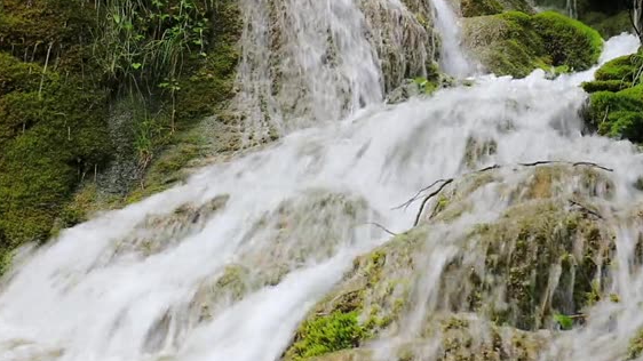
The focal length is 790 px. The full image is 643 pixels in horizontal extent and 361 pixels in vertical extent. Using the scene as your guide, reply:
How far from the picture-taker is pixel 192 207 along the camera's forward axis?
5.49m

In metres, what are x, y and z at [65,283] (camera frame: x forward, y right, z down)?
(5.04, -1.61, 0.65)

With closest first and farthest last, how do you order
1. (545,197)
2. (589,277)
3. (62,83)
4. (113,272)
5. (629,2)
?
(589,277) → (545,197) → (113,272) → (62,83) → (629,2)

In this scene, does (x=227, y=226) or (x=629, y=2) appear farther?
(x=629, y=2)

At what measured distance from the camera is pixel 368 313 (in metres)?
3.52

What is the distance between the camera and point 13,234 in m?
5.57

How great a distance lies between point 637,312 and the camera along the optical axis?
3.27 m

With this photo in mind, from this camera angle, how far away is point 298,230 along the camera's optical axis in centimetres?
479

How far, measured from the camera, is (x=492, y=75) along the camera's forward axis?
25.8ft

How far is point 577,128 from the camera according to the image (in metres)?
5.73

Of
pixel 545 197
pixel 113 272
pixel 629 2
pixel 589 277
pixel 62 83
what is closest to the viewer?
pixel 589 277

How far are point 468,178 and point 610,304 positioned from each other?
55.6 inches

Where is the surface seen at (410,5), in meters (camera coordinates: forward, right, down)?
(8.42, 0.95, -1.89)

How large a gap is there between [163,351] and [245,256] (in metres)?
0.85

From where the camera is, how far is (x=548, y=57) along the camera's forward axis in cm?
878

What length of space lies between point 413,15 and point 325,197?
3694 mm

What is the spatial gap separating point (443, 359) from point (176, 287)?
1958 mm

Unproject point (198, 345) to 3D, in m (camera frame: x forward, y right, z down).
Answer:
(3.90, -0.60, 0.79)

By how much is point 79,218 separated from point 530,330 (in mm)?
3567

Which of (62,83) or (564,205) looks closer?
(564,205)

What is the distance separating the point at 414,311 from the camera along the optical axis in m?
3.47

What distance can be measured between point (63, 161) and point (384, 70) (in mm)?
3060

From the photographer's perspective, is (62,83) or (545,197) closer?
(545,197)
